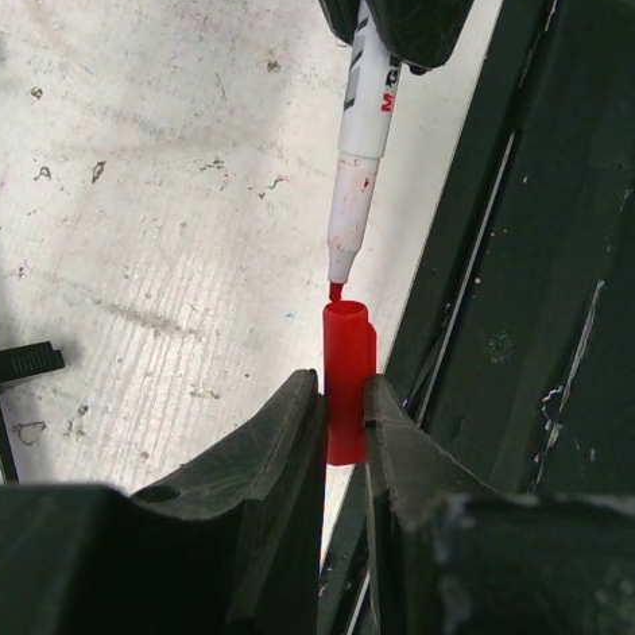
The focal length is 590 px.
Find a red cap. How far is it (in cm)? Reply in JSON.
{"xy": [347, 330], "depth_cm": 13.6}
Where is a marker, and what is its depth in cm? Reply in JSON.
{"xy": [375, 68], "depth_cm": 11.0}
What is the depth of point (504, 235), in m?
0.29
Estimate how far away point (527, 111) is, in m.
0.30
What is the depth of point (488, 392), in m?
0.29
